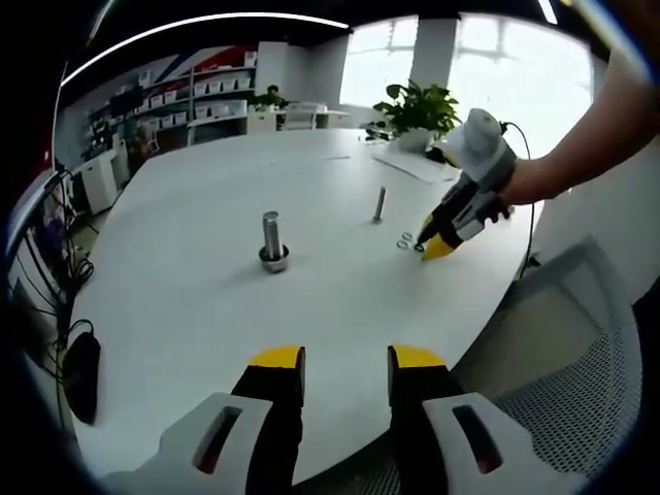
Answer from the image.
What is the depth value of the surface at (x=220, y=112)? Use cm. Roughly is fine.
242 cm
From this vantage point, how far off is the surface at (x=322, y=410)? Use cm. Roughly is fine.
14 cm
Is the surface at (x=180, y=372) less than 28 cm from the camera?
yes
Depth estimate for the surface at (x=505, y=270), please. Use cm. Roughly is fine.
30 cm
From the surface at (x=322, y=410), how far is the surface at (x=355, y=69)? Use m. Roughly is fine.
5.27 m
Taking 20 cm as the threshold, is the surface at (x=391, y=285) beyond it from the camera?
yes
